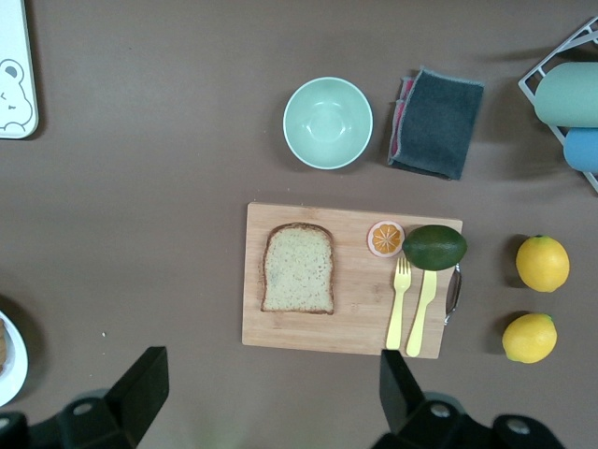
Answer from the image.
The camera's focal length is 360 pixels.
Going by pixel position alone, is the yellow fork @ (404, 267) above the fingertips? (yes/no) yes
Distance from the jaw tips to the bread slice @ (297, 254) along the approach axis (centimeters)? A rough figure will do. 40 cm
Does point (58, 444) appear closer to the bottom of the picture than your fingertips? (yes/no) yes
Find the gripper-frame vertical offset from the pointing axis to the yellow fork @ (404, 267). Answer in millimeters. 50 mm down
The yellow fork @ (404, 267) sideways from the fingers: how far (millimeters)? 174 mm to the right
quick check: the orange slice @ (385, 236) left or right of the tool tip right
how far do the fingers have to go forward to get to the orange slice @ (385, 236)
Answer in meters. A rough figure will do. 0.39 m
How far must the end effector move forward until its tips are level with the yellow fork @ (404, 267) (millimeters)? 394 mm
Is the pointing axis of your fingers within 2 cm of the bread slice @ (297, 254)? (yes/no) no
